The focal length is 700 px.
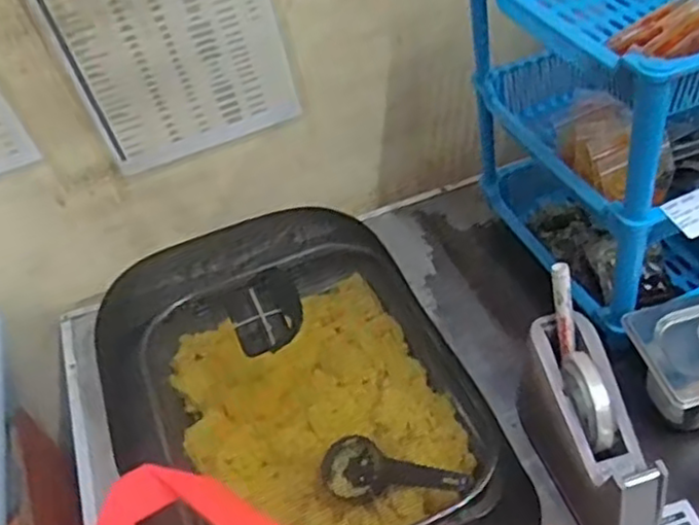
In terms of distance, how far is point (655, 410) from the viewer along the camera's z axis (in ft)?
1.980

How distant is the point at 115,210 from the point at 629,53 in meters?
0.576

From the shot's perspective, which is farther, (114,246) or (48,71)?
(114,246)

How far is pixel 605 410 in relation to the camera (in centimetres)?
55.2

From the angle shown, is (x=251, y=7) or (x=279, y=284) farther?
(x=251, y=7)

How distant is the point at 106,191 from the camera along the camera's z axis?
82.9 cm

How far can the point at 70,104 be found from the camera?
2.510ft

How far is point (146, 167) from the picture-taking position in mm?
826

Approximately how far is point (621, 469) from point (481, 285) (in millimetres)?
336

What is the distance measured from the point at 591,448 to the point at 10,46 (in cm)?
62.1

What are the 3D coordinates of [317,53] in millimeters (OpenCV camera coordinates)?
(-28, -224, 819)

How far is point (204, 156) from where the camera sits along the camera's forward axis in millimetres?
843

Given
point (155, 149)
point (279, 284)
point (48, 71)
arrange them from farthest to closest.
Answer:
1. point (155, 149)
2. point (48, 71)
3. point (279, 284)

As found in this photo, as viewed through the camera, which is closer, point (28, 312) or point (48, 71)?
point (48, 71)

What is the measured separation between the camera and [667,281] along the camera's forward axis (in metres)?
0.741

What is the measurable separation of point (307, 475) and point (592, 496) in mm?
250

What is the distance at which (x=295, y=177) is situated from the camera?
888 mm

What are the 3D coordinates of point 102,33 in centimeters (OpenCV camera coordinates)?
(-22.1, -20.7, 73.8)

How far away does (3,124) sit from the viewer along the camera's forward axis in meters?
0.754

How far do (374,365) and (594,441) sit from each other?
24.0cm

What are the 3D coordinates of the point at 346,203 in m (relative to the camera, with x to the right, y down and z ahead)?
(0.002, -0.073, 0.938)

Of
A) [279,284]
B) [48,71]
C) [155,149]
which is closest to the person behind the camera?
[279,284]

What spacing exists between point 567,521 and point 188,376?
1.292 ft
